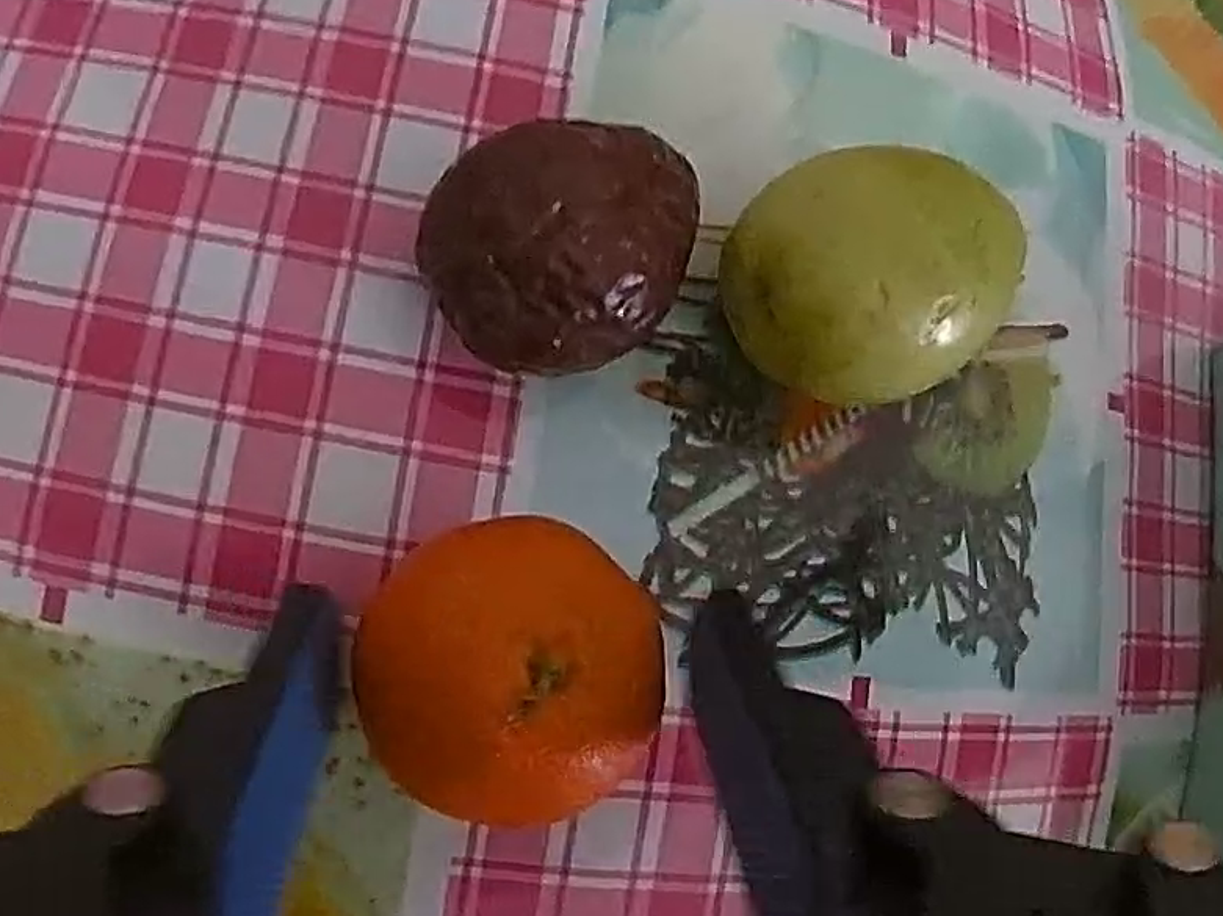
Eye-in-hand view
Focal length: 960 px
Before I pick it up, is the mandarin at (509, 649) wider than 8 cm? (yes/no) no
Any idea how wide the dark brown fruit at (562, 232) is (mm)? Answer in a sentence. A grasp on the dark brown fruit at (562, 232) requires a jaw opening of about 34 mm.
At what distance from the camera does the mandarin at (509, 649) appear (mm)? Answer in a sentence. The mandarin at (509, 649) sits 98 mm from the camera.
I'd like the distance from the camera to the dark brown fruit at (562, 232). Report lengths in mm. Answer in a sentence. Seen from the camera, the dark brown fruit at (562, 232) lies at a depth of 113 mm.
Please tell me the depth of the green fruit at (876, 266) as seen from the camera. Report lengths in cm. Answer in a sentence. Measured from the camera, the green fruit at (876, 266) is 11.3 cm away.
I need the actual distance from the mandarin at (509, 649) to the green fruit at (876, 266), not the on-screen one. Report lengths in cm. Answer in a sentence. The green fruit at (876, 266) lies at a distance from the mandarin at (509, 649) of about 6.4 cm.
